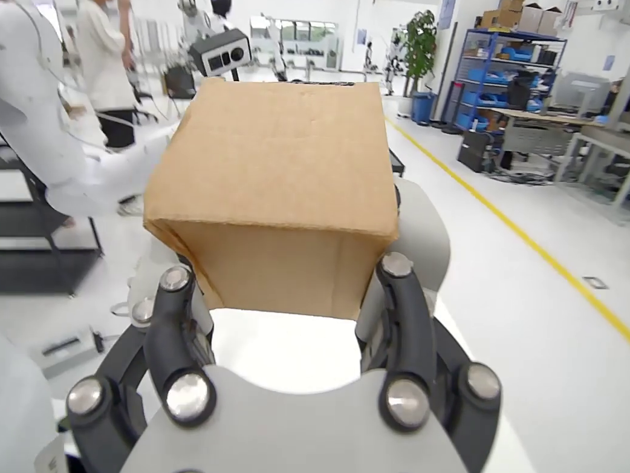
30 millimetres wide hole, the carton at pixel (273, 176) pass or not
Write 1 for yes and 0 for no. 0
